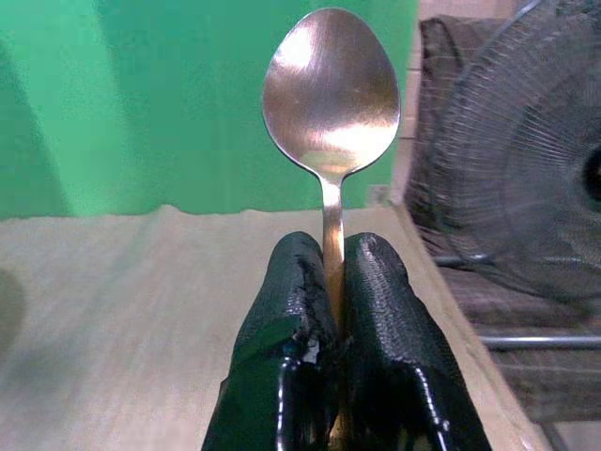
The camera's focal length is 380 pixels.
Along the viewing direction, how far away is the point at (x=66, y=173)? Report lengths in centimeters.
About 36.9 centimeters
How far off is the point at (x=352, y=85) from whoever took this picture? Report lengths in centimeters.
About 11.8 centimeters
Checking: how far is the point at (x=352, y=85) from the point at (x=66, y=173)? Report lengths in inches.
About 13.7 inches
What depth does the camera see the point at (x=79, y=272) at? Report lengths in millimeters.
About 340 millimeters
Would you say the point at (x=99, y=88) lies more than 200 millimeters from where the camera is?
Yes
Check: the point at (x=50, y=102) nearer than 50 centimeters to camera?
Yes
